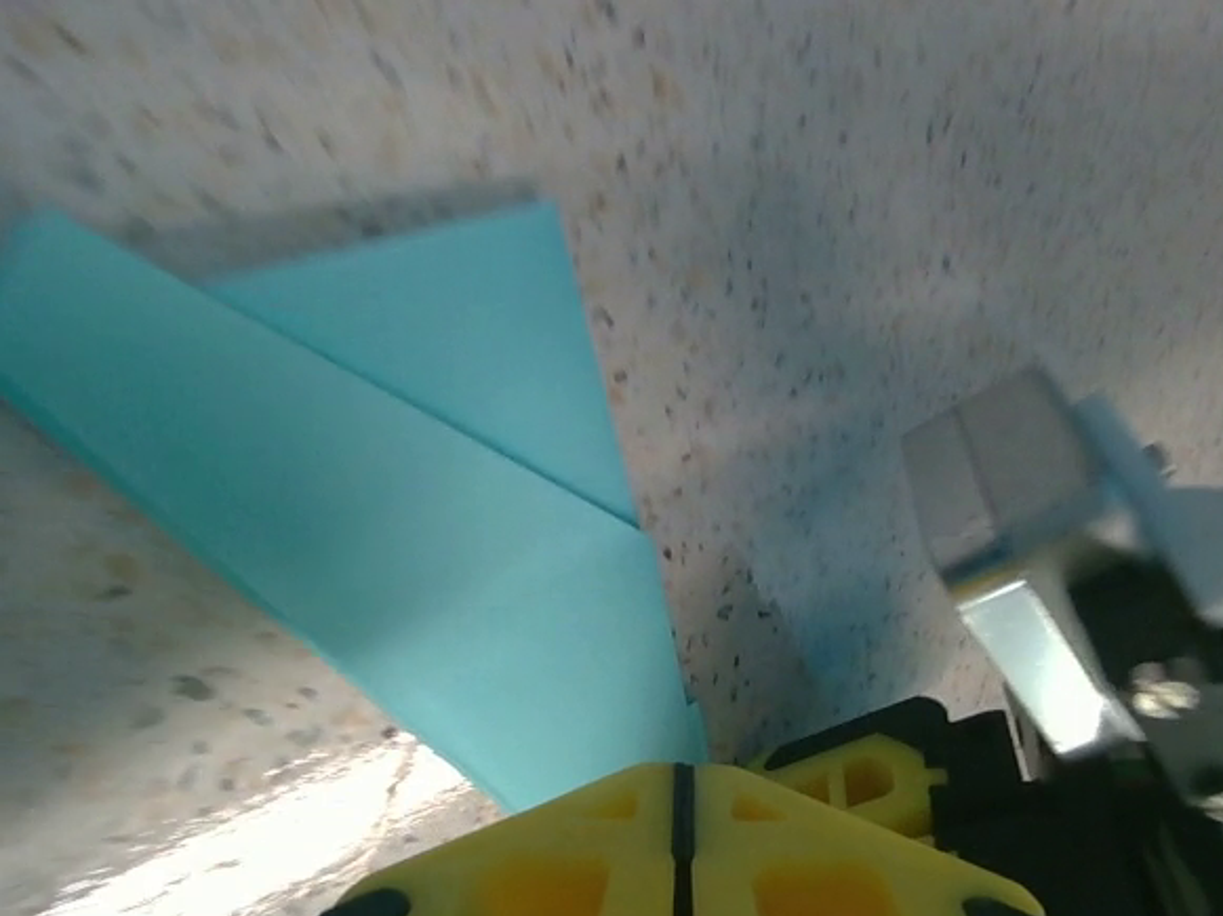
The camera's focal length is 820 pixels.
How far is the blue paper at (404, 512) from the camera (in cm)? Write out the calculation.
Physical size ≈ 13.7 cm
Edge pixels: (46, 218), (700, 755)
Apparent size = sqrt((700 - 46)^2 + (755 - 218)^2) = 846 px
Distance = focal length * physical size / apparent size = 820 * 13.7 / 846 = 13.3 cm
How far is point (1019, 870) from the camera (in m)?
0.122
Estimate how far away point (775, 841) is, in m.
0.071
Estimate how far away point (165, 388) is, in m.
0.101
